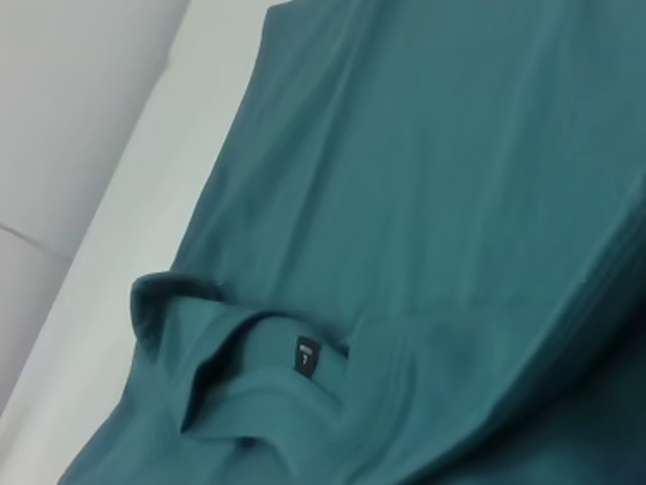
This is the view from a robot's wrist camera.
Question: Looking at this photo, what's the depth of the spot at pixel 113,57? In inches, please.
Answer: 43.6

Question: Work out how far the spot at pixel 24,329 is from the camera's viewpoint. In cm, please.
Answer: 102.2

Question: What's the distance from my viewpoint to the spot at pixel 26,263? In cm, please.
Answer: 103.2

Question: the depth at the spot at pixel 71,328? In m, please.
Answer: 0.910

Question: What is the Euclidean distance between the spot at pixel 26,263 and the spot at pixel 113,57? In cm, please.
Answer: 23.8

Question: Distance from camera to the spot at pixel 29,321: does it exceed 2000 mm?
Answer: no

